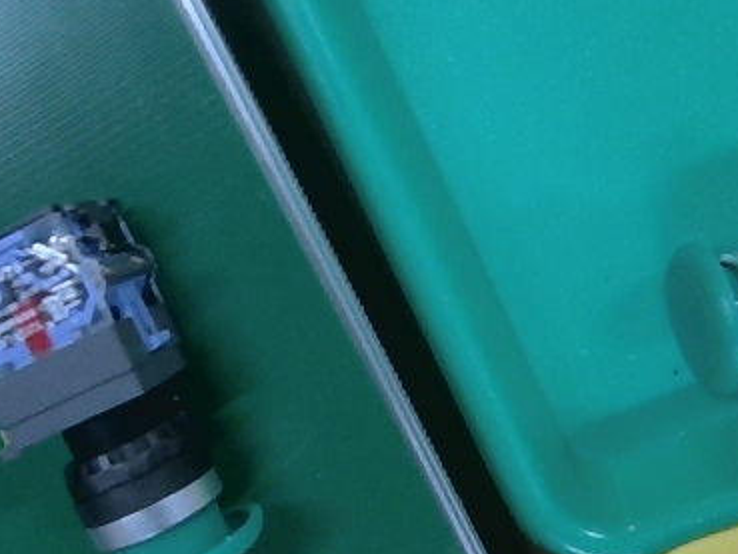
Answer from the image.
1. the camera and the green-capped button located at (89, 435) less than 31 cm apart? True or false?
true
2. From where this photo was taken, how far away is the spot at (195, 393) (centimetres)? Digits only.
19.7
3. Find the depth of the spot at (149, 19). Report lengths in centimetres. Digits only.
18.6
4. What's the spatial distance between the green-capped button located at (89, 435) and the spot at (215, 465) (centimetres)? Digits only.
3.3
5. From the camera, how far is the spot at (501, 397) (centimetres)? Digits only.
24.1
